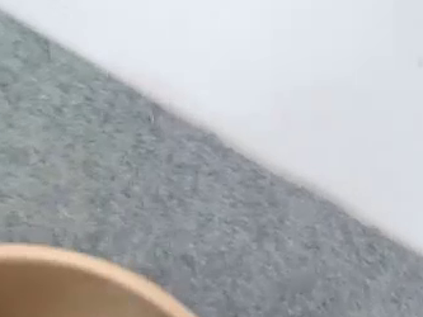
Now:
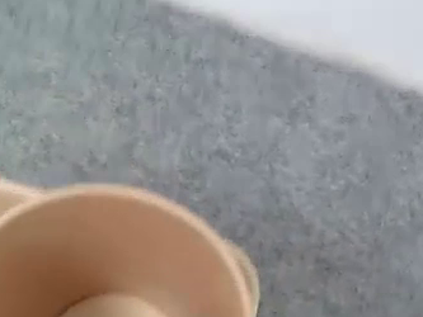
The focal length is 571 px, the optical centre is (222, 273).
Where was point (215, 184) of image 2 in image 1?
[176, 289]
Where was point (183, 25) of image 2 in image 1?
[170, 130]
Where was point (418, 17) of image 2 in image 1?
[390, 167]
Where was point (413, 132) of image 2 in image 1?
[371, 268]
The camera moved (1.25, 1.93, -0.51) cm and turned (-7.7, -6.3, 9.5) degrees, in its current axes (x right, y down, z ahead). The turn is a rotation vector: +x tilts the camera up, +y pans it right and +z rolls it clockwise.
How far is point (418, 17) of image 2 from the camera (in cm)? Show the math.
Same point in image 1: (390, 167)
Lens distortion: small
Without the rotation = (390, 167) rotated by (7.7, 6.3, -9.5) degrees = (440, 45)
Parallax in y = 45 - 17 = 28 px
Pixels from centre = 45 - 273 = -228 px
Depth = (focal length · move down - pixels from centre · move ahead) / parallax = (571 · 1.93 - (-228) · (-0.51)) / 28 = (1102.03 - 116.28) / 28 = 985.75 / 28 = 35.2 cm
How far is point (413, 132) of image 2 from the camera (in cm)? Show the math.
Same point in image 1: (371, 268)
Lens distortion: small
Without the rotation = (371, 268) rotated by (7.7, 6.3, -9.5) degrees = (433, 158)
Parallax in y = 158 - 132 = 26 px
Pixels from centre = 158 - 273 = -115 px
Depth = (focal length · move down - pixels from centre · move ahead) / parallax = (571 · 1.93 - (-115) · (-0.51)) / 26 = (1102.03 - 58.65) / 26 = 1043.38 / 26 = 40.1 cm
